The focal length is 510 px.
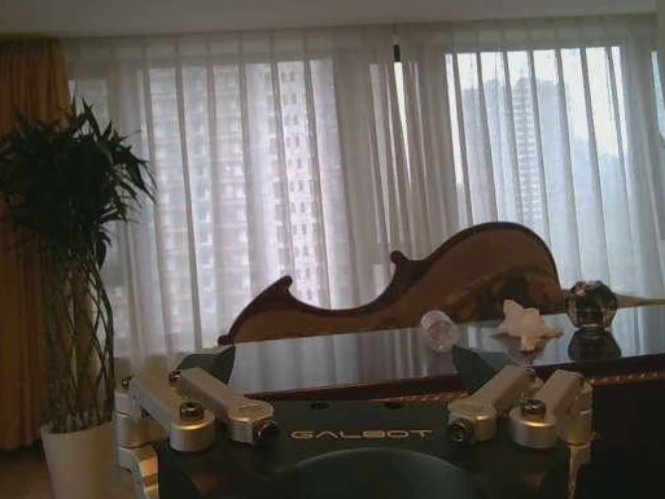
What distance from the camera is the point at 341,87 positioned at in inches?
120.90

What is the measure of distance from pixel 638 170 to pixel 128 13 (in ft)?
10.295

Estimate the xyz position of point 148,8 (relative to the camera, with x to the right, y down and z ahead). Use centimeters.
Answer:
(-90.6, -118.7, 244.8)

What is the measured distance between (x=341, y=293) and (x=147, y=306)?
1.146 metres

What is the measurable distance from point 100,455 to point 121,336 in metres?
0.921

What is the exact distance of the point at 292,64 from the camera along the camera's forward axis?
3030 mm

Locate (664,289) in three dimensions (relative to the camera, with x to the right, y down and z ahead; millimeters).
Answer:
(2088, 253, 3253)

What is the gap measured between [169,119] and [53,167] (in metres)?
0.997

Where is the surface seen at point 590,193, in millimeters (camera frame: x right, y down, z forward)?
(1618, -351, 3230)

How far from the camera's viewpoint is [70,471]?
2088mm

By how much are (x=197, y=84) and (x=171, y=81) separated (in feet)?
0.503

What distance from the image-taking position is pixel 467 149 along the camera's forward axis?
3183mm

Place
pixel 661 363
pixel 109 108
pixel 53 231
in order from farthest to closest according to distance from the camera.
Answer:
1. pixel 109 108
2. pixel 53 231
3. pixel 661 363

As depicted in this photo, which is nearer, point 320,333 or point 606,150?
point 320,333

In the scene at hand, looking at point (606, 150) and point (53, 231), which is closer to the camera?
point (53, 231)

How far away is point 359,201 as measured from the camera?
3.086m

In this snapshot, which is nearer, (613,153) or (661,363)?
(661,363)

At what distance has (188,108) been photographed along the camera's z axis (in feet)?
9.738

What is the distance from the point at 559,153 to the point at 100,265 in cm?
275.1

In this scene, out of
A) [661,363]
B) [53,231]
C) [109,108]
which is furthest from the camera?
[109,108]

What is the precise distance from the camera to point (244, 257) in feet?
9.861

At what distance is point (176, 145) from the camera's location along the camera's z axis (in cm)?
296.4

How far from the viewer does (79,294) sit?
88.52 inches
